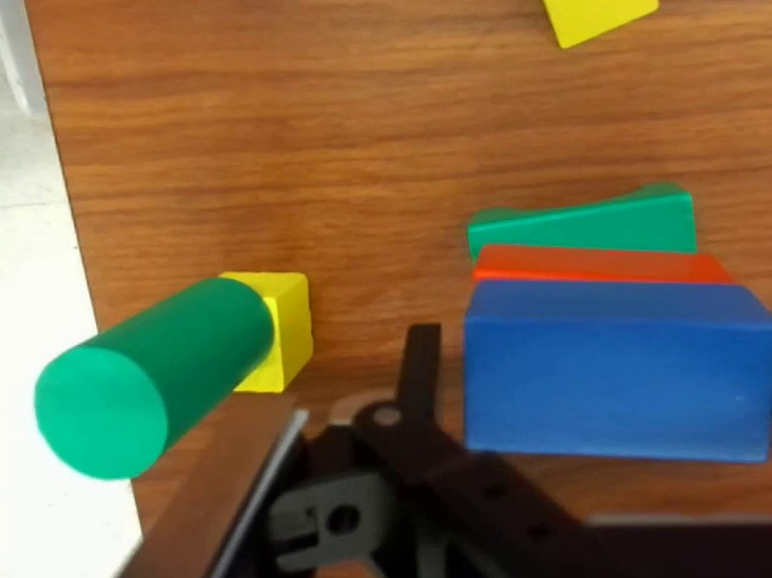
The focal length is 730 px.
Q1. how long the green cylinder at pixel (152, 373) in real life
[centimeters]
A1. 6.5 cm.

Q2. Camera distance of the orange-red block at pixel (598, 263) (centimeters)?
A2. 17.6 cm.

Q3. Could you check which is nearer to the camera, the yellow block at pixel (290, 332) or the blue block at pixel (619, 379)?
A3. The blue block.

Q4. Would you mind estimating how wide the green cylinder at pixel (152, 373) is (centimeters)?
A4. 2.9 cm.

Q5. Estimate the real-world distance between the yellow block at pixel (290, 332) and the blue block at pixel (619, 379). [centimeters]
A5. 11.6 cm.

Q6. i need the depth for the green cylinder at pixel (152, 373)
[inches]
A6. 5.9 in.

